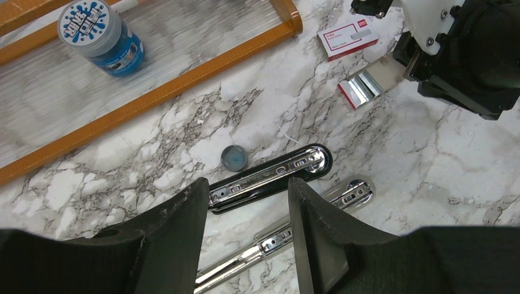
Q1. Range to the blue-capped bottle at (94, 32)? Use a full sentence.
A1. The picture puts the blue-capped bottle at (94, 32) at a depth of 28.5 cm.

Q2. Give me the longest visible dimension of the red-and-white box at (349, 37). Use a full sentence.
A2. From one end to the other, the red-and-white box at (349, 37) is roughly 6.6 cm.

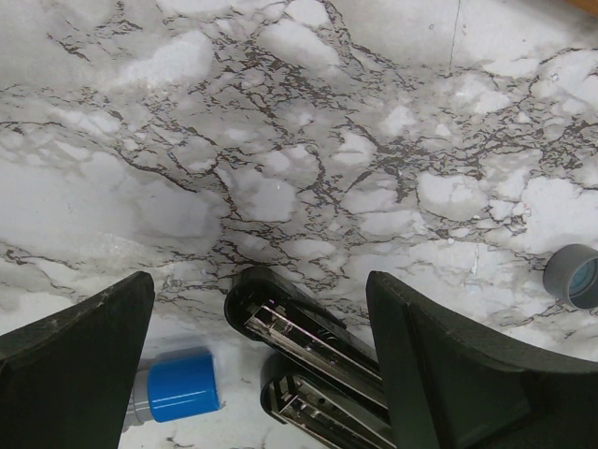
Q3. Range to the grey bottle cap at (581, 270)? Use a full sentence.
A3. The picture puts the grey bottle cap at (581, 270) at a depth of 22.4 cm.

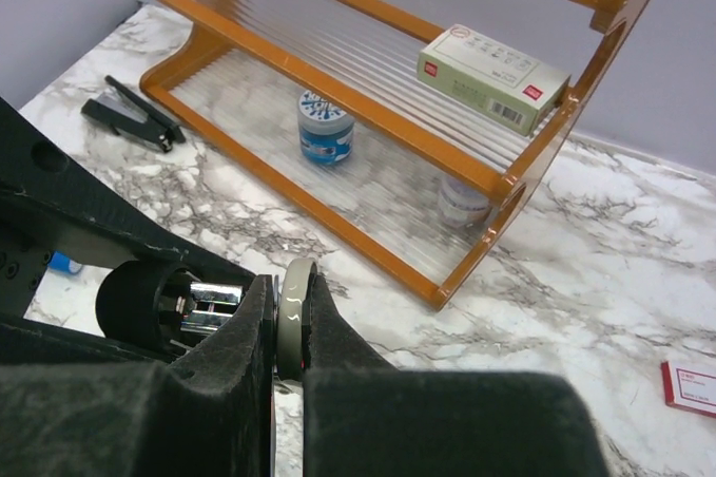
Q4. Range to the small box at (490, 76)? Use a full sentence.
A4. The picture puts the small box at (490, 76) at a depth of 36.9 cm.

